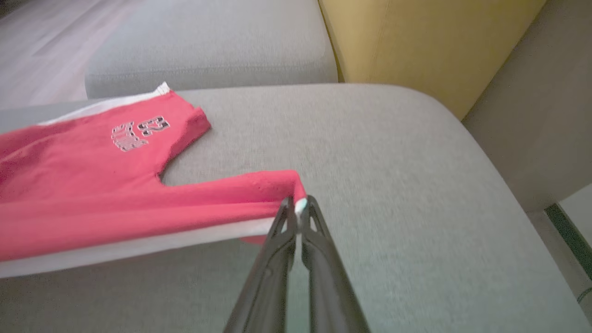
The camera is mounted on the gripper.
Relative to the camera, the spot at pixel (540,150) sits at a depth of 41.3 centimetres.
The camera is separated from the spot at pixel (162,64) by 45.1 centimetres.
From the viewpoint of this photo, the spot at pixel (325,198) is 22.3 centimetres away.
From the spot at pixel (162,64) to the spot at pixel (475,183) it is 56.3 centimetres.
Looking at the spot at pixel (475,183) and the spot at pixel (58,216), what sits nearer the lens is the spot at pixel (58,216).
